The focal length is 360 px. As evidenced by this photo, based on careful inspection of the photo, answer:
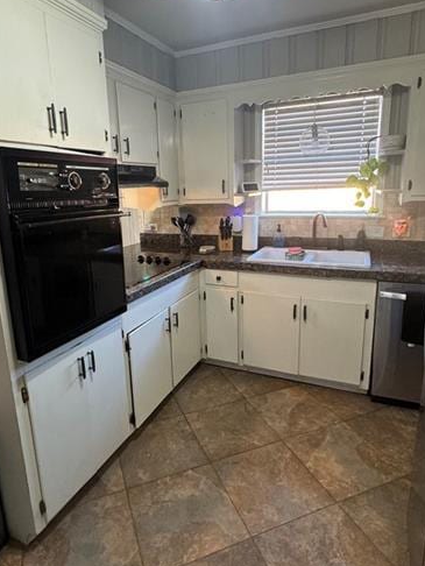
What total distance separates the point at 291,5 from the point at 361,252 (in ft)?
5.87

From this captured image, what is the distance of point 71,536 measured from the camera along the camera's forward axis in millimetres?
1651

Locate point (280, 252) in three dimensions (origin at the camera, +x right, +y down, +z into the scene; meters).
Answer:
(0.55, -0.27, 2.99)

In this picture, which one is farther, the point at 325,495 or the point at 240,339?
the point at 240,339

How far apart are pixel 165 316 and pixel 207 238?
1.11 m

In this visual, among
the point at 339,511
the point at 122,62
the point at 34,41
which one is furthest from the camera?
the point at 122,62

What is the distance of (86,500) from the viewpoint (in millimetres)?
1838

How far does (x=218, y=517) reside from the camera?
1.76m

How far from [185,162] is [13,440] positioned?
7.80 feet

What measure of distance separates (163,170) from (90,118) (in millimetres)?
1171

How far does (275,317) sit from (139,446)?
127 centimetres

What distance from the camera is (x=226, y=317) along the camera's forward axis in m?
2.86

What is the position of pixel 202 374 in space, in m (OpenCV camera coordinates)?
(-0.09, 0.73, 2.97)

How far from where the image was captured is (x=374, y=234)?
287cm

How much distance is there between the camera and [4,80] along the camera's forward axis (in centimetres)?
125

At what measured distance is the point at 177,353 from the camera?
2610mm

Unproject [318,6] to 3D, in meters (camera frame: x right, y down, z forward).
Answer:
(0.69, -1.82, 2.29)

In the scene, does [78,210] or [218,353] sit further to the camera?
[218,353]

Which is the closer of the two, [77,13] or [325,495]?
[77,13]

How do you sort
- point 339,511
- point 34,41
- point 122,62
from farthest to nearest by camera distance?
point 122,62
point 339,511
point 34,41

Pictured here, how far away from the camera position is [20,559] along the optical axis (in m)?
1.56

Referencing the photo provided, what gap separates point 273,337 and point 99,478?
147 centimetres

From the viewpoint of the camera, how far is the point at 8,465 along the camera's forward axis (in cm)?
151
